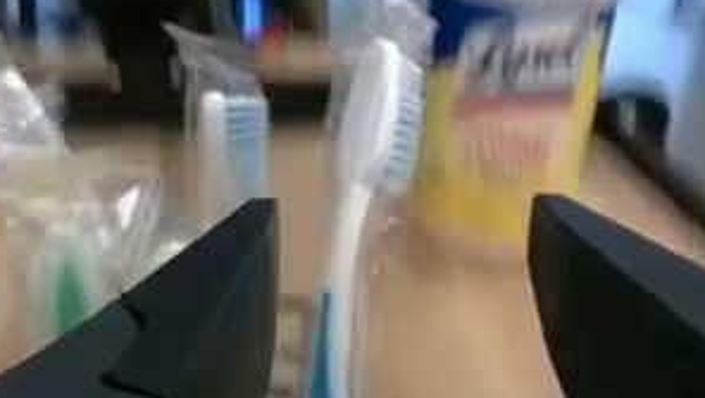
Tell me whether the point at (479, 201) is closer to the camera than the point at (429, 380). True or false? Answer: False.
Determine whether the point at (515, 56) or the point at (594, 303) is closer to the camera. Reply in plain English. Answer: The point at (594, 303), it seems.
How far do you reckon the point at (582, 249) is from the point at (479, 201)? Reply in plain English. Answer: About 36.8 cm apart.
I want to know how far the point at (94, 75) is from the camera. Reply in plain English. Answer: 61.7 cm, roughly.
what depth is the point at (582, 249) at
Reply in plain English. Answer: Roughly 9.0 cm from the viewpoint.
